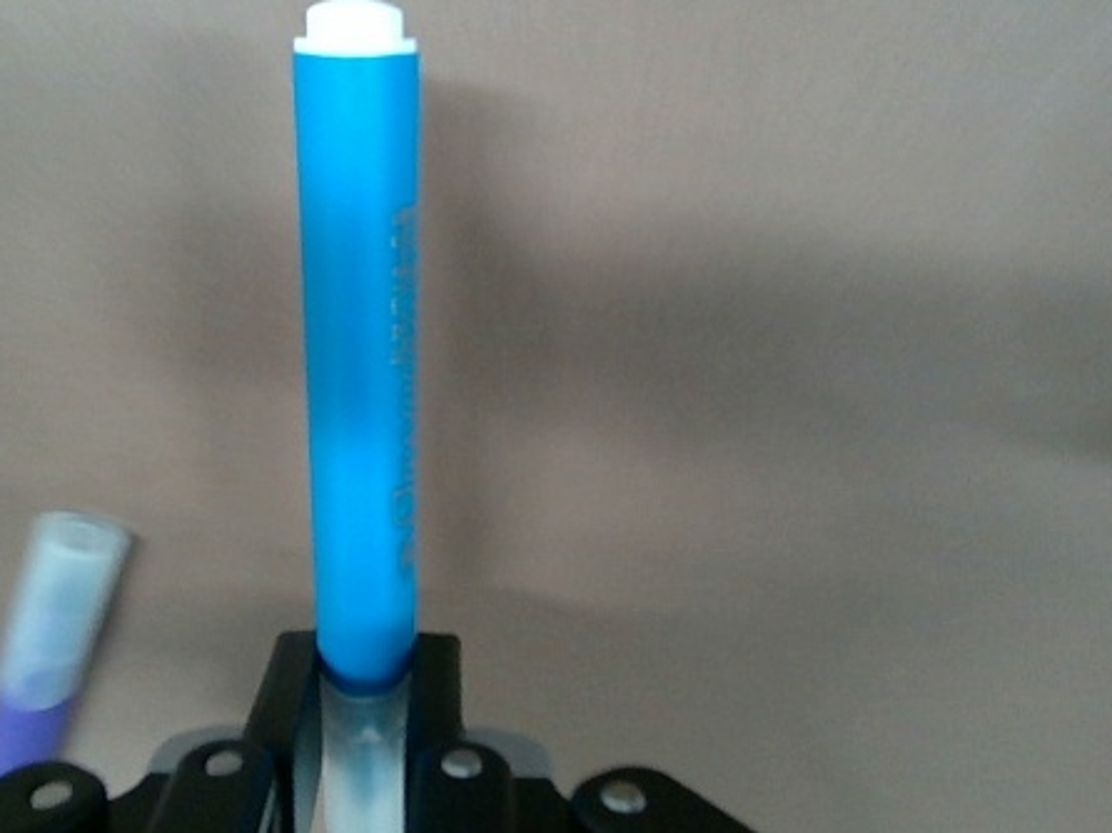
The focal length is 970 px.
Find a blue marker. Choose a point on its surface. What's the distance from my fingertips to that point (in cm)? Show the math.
Where the fingertips would meet: at (374, 696), depth ≈ 16.4 cm
Blue marker: at (357, 66), depth ≈ 11.4 cm
Ahead = object depth - fingertip depth = 11.4 - 16.4 = -5.0 cm
Right of the fingertips ≈ 0.1 cm
Down from the fingertips ≈ -9.3 cm
Distance = sqrt(ahead^2 + right^2 + down^2) = sqrt((-5.0)^2 + 0.1^2 + (-9.3)^2) = 10.6 cm
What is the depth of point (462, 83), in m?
0.16
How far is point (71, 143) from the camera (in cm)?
16.4
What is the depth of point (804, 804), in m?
0.20
